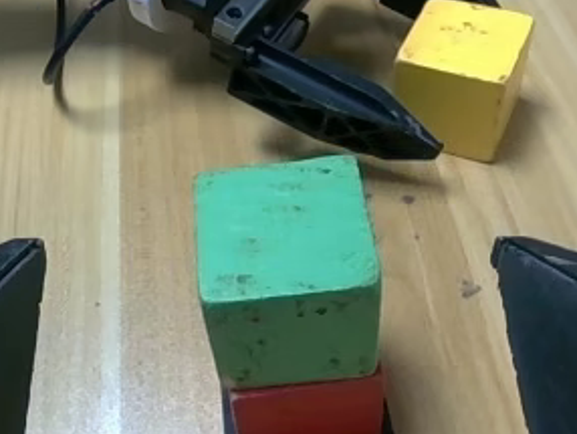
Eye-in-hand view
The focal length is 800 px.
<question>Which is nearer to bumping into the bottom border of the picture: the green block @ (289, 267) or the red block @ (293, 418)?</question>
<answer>the red block</answer>
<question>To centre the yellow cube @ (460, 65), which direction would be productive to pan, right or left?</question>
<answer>right</answer>
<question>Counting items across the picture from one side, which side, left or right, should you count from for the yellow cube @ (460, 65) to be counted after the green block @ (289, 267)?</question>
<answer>left</answer>
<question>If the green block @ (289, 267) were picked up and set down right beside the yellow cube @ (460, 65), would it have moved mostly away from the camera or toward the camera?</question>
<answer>away from the camera</answer>
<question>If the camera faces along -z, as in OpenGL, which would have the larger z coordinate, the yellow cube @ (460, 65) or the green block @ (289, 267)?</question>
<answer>the green block</answer>
